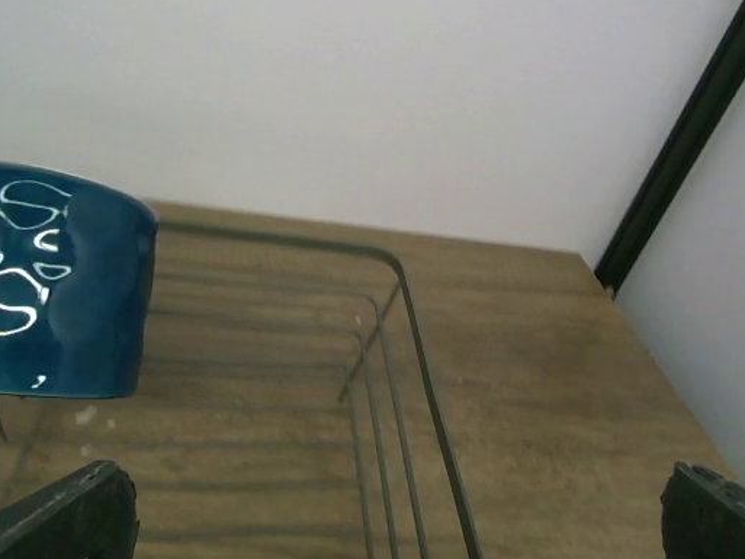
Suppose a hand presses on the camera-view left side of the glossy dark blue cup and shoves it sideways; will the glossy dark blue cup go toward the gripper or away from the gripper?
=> toward the gripper
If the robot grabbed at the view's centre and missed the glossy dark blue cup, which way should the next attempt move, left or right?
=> left
